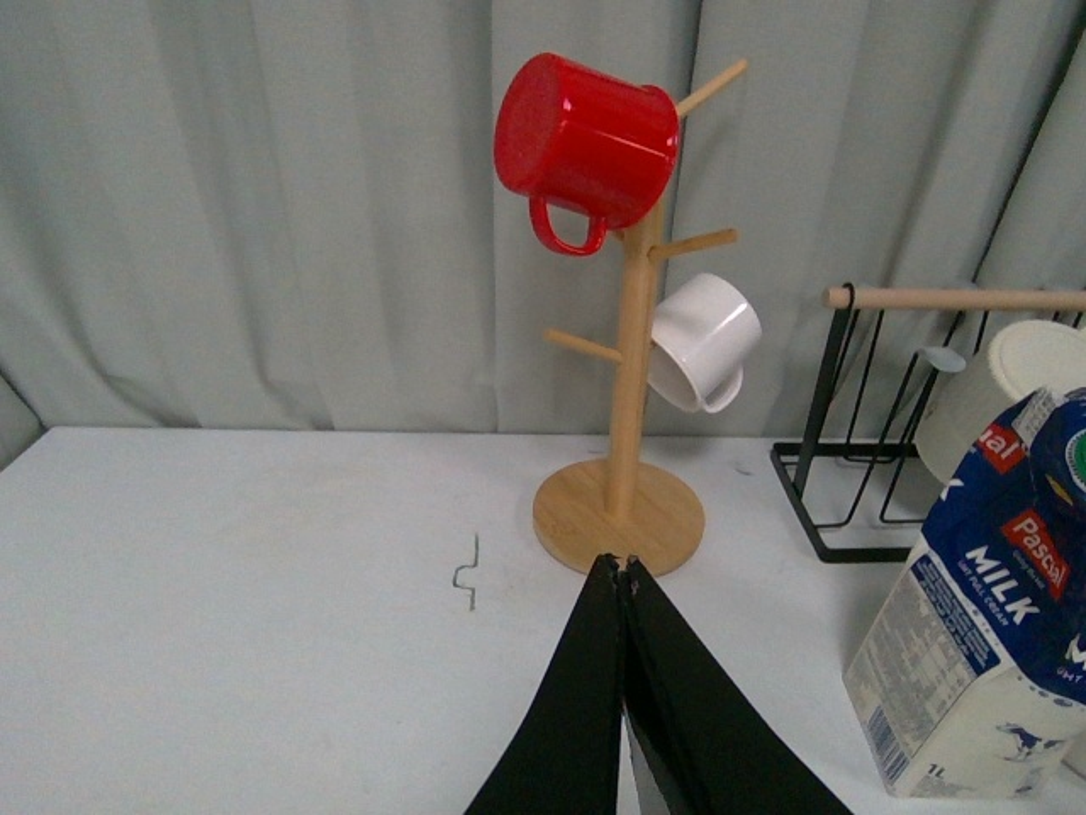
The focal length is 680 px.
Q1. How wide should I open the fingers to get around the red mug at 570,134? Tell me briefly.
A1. Just about 9 centimetres.

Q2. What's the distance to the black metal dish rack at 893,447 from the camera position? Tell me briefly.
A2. Estimated at 58 centimetres.

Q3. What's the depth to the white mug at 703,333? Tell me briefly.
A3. 43 centimetres from the camera.

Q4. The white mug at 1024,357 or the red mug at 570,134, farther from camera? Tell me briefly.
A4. I'd go with the white mug.

